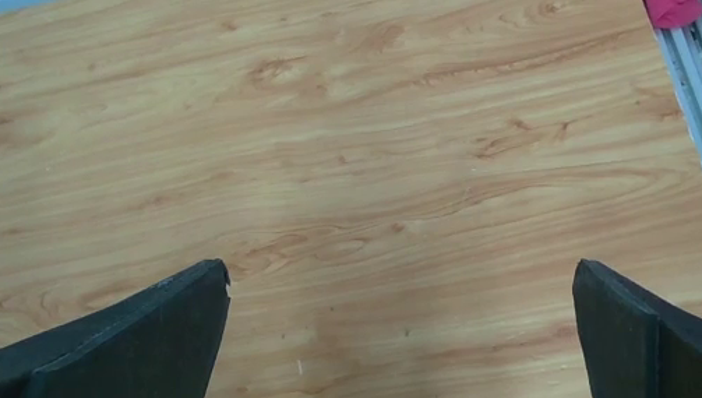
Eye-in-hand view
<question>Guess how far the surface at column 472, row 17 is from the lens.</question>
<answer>56.1 centimetres.</answer>
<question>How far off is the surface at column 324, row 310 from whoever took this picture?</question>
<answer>50.4 centimetres.</answer>
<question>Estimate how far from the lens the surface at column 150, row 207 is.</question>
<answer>57.5 centimetres.</answer>
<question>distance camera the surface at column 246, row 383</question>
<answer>50.0 centimetres.</answer>
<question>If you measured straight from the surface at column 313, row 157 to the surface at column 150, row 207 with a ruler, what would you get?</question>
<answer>15.8 centimetres.</answer>
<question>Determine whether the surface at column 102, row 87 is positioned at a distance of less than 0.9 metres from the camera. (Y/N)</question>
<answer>Y.</answer>
